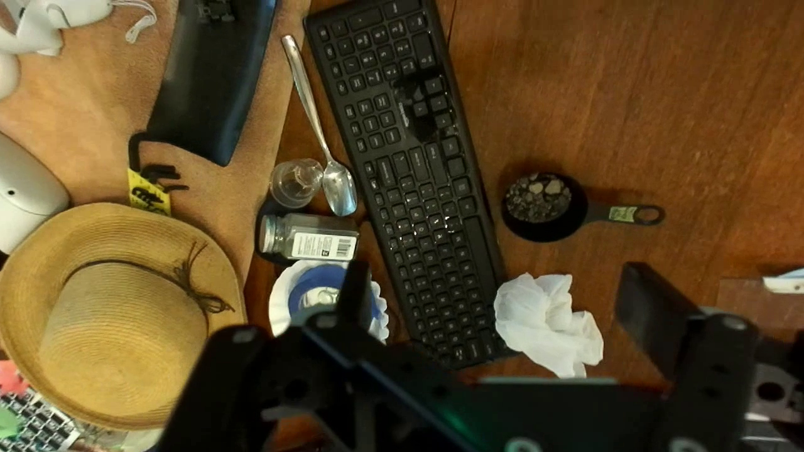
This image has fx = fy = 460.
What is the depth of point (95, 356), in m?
0.510
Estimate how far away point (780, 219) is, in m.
0.511
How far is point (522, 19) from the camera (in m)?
0.477
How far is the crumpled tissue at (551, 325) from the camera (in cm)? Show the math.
True size ≈ 9.6 cm
Edge pixels: (510, 348), (581, 310)
Size in pixels = sqrt((581 - 510)^2 + (348 - 310)^2) = 81 px
Depth = focal length * true size / size in pixels = 460 * 9.6 / 81 = 54.5 cm
